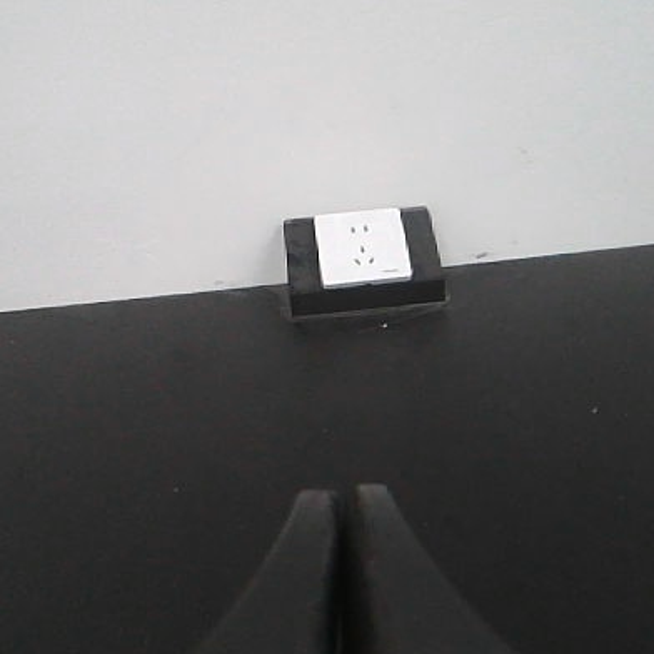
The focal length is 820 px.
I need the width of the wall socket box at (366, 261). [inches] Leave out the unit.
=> 5.6
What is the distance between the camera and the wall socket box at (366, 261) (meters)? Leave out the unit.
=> 0.772
